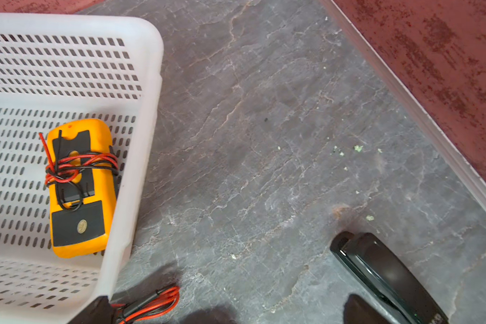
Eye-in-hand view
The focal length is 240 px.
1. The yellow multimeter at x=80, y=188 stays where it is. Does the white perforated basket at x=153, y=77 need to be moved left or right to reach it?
left
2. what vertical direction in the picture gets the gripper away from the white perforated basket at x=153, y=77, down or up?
down
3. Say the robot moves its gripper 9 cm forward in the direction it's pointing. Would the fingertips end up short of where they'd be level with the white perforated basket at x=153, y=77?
yep
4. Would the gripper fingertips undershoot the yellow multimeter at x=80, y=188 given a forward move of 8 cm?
yep
